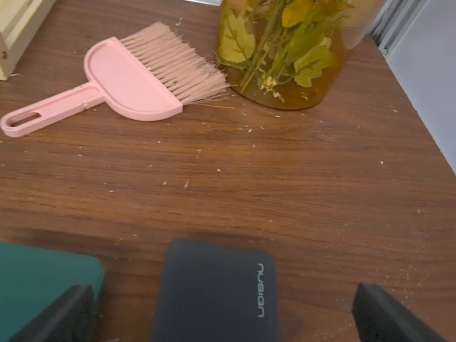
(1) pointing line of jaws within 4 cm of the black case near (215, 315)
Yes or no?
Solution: No.
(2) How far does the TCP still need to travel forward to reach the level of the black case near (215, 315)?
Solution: 3.9 cm.
